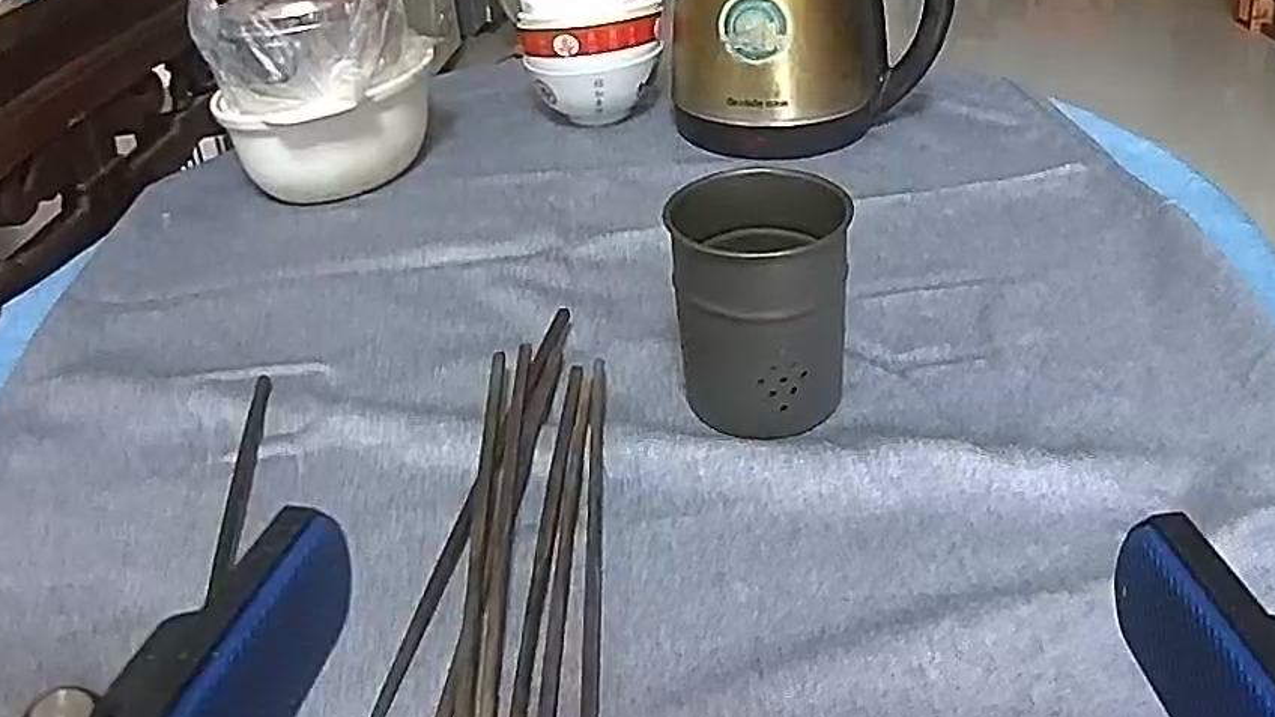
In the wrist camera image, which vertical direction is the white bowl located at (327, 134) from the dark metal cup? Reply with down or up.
up

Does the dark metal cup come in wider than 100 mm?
Nope

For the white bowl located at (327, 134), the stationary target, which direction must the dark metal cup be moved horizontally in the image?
left

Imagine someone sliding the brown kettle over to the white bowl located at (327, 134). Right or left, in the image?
left

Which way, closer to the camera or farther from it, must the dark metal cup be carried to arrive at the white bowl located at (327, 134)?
farther

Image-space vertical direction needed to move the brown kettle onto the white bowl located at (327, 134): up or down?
down

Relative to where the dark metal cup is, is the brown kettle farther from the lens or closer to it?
farther

